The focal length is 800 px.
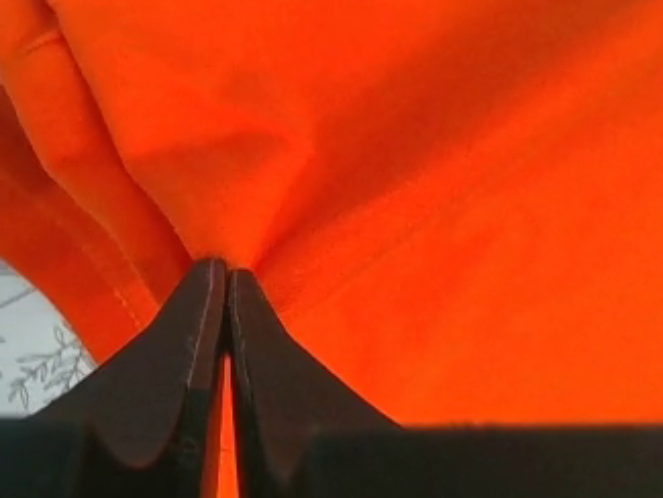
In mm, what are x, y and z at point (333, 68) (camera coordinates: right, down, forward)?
(0, -51, 225)

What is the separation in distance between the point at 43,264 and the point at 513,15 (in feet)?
0.503

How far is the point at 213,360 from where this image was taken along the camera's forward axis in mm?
100

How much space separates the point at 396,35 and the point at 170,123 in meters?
0.074

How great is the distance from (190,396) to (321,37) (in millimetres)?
155

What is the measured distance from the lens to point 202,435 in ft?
0.257

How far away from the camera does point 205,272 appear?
5.33 inches

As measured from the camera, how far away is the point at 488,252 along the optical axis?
26.0 cm

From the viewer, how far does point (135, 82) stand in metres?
0.194

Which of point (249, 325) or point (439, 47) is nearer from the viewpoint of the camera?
point (249, 325)

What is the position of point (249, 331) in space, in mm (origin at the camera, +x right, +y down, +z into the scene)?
(-11, 11, 107)

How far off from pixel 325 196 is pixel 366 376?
7.0cm

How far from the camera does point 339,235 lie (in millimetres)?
206

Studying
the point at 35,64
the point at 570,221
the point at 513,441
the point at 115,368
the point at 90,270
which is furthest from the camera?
the point at 570,221

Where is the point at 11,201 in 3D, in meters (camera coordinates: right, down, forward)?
(-0.086, -0.013, 0.207)

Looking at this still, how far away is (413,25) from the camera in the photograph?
23.1 centimetres

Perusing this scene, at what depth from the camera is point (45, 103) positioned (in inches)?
7.38

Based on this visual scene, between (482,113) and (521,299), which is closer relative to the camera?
(482,113)

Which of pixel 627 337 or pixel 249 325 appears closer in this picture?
pixel 249 325

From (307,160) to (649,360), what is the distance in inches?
5.87

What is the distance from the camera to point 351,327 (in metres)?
0.250

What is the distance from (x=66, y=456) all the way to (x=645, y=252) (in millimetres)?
271

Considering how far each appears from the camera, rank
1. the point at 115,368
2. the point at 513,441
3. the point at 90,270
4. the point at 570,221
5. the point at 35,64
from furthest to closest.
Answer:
the point at 570,221
the point at 90,270
the point at 35,64
the point at 115,368
the point at 513,441
